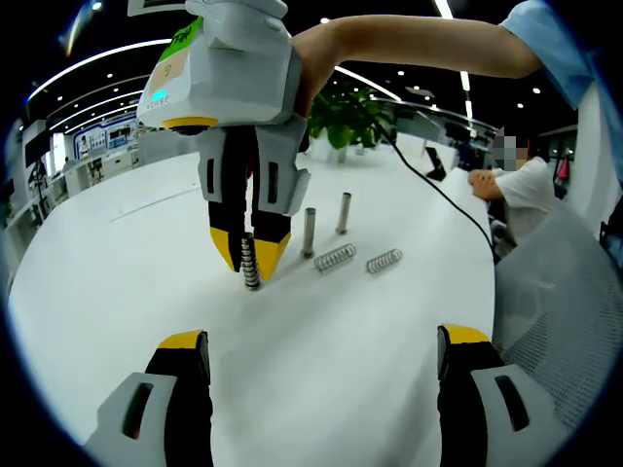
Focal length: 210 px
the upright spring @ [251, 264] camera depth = 17.6 centimeters
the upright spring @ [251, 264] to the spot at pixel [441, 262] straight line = 24.8 centimeters
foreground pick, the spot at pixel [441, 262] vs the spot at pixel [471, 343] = The spot at pixel [471, 343]
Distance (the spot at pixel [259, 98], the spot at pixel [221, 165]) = 7.7 centimeters
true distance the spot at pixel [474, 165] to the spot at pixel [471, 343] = 533.6 centimeters
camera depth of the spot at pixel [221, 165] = 13.3 centimeters
